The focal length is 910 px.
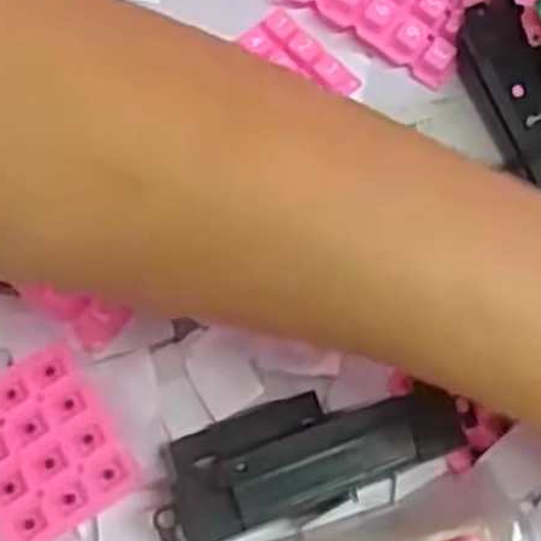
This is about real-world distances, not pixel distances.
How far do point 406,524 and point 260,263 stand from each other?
0.12 metres

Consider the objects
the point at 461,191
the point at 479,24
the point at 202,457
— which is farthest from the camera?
the point at 479,24

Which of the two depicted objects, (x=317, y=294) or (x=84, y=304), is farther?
(x=84, y=304)

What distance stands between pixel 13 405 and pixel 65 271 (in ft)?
0.36

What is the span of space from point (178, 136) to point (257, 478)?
131mm

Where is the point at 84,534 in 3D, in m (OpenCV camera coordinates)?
(-0.062, 0.088, 0.307)

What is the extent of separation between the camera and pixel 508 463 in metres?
0.31

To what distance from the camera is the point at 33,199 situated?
212 mm

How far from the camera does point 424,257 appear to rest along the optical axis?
210 millimetres

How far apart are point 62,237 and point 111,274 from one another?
0.048 feet

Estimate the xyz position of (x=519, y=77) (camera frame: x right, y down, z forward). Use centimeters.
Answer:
(9.3, -7.2, 33.3)

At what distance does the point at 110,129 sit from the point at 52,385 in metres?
0.14

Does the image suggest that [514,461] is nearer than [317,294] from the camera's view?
No

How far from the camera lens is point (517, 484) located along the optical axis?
12.23 inches

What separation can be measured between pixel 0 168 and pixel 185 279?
50mm

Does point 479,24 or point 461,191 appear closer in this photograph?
point 461,191

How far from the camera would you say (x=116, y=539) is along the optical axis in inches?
11.94

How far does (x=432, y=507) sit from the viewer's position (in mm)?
295

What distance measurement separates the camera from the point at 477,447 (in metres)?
0.32

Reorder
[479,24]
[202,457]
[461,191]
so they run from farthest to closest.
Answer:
[479,24] > [202,457] > [461,191]

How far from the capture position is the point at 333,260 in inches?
8.32

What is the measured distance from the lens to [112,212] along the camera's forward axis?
209 mm

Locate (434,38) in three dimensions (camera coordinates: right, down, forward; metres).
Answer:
(0.066, -0.093, 0.361)
